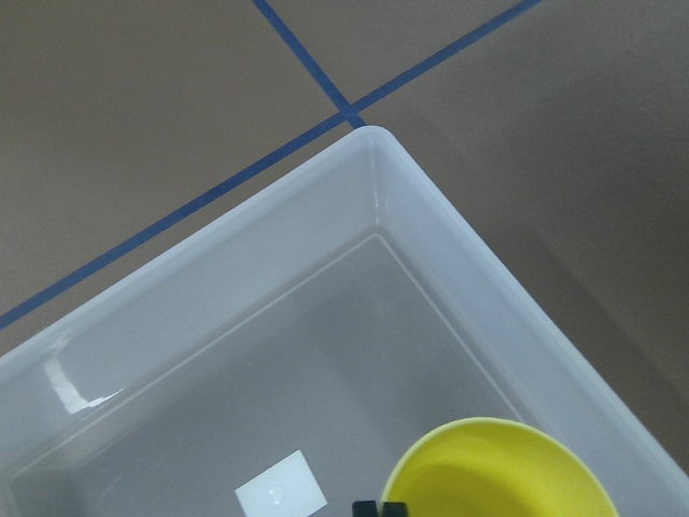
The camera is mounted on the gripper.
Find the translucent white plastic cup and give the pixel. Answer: I can't see the translucent white plastic cup here.
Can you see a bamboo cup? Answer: No
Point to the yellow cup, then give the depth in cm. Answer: x=495, y=473, 21.5cm
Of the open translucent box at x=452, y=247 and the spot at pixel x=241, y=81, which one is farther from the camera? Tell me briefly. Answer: The spot at pixel x=241, y=81 is farther.
